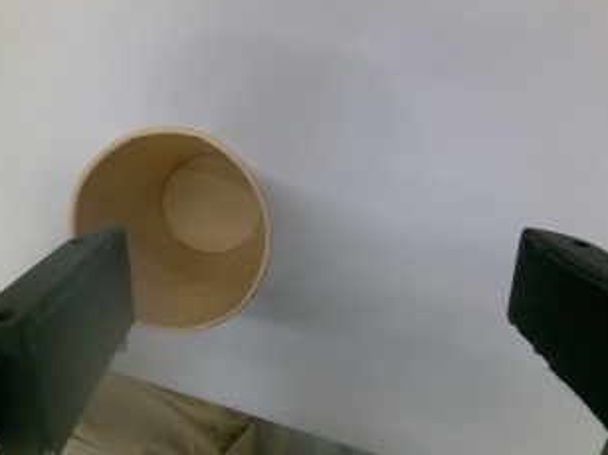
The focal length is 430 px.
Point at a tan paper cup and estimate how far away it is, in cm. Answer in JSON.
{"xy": [169, 184], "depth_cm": 22.6}
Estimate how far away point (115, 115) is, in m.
0.23
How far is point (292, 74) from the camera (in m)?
0.22
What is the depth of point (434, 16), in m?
0.21
